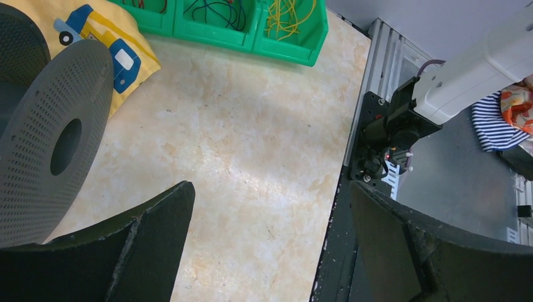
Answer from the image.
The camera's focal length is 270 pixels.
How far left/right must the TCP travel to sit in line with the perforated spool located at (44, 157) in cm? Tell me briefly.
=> Roughly 17.4 cm left.
